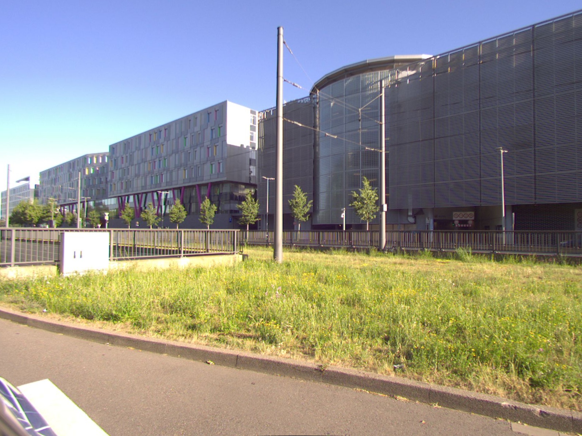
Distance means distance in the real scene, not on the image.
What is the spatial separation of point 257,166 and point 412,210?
3041 cm

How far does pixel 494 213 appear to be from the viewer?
4565 centimetres

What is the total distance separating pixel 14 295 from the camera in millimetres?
7532

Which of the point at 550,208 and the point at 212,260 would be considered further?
the point at 550,208

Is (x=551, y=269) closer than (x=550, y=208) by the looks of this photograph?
Yes

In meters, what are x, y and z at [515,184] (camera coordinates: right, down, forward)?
(24.41, -3.61, 38.77)

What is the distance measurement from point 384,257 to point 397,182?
104 feet

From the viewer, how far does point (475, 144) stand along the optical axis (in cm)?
4163

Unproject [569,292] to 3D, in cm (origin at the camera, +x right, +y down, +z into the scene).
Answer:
(617, 160, 787)

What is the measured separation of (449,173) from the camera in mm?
43610

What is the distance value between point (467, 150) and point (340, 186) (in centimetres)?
1778

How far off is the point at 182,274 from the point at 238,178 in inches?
2663

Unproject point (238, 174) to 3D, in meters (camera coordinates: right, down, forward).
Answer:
(-11.18, -9.09, 77.70)

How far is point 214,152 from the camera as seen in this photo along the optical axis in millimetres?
78197

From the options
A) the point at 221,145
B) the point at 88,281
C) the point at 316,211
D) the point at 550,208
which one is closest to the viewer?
the point at 88,281

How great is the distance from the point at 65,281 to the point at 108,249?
7.55ft

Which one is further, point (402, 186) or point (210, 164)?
point (210, 164)

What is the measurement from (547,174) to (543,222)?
11.1 meters

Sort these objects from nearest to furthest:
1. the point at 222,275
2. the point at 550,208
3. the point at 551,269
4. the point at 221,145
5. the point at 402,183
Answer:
1. the point at 222,275
2. the point at 551,269
3. the point at 550,208
4. the point at 402,183
5. the point at 221,145

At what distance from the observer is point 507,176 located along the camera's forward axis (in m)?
39.3

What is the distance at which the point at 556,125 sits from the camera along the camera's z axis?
37.3 metres

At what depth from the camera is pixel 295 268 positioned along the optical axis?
12.0 meters

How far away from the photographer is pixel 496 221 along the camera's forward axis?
147 ft
